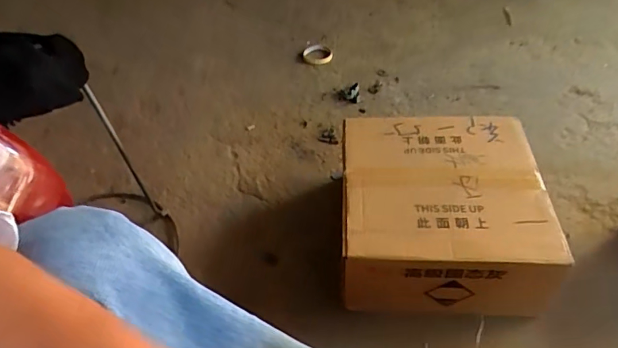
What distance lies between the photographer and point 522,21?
3.988 feet

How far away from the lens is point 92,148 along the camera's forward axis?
3.957 ft

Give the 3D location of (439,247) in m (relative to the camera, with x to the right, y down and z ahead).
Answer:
(0.190, 0.106, 0.666)

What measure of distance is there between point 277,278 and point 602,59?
970 millimetres

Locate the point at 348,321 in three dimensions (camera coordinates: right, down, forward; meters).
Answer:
(0.066, 0.247, 0.765)

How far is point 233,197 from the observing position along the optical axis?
98.6 centimetres

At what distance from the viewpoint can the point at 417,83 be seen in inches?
46.51

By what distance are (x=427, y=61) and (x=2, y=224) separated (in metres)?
1.047

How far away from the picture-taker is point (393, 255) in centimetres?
66.8

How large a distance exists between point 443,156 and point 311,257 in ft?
0.986

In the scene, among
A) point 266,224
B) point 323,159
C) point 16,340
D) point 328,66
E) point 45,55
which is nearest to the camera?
point 16,340

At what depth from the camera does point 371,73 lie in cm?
124.3

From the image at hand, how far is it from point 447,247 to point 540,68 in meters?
0.677

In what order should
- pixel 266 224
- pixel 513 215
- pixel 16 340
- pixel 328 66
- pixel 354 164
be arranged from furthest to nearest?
1. pixel 328 66
2. pixel 266 224
3. pixel 354 164
4. pixel 513 215
5. pixel 16 340

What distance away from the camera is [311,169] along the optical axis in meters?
1.020

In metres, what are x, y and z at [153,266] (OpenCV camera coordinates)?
(-0.114, 0.068, 0.336)

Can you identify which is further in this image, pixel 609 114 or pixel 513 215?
pixel 609 114

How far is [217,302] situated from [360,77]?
98.9cm

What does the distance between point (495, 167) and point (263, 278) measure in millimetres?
450

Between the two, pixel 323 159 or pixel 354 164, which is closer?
pixel 354 164

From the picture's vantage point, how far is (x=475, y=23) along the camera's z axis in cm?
124.6

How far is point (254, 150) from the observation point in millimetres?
1098
